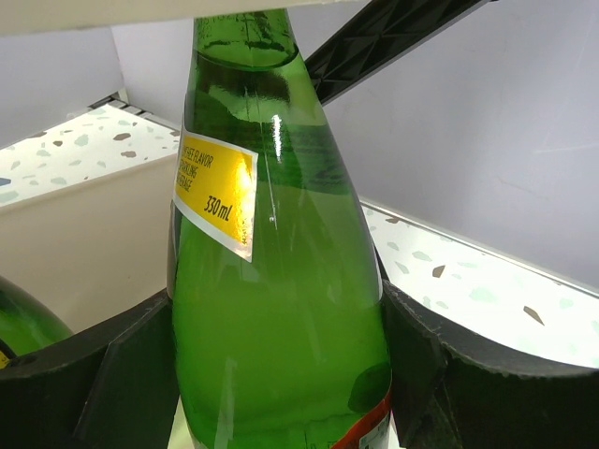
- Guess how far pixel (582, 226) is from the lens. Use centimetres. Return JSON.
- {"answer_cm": 32.1}
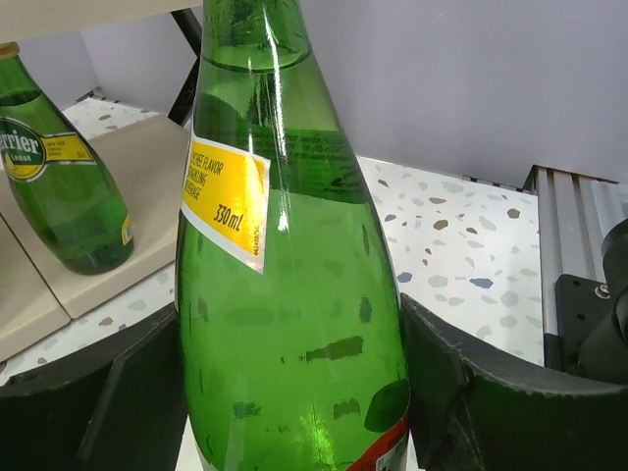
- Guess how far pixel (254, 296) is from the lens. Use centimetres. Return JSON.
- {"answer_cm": 8.6}
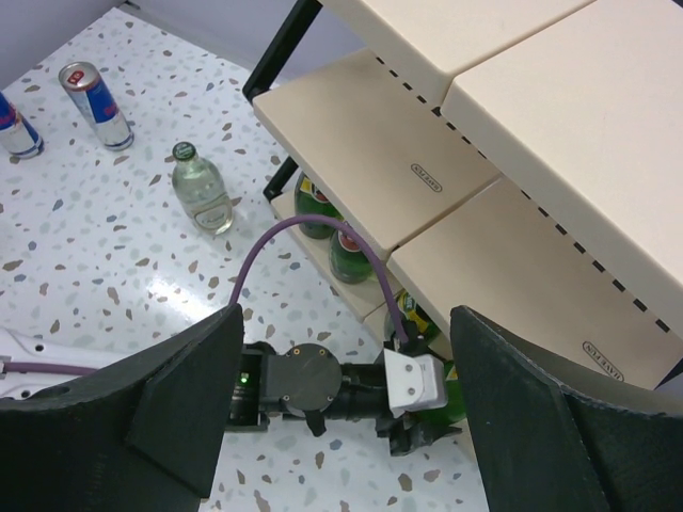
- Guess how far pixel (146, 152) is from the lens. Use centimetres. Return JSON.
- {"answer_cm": 69.8}
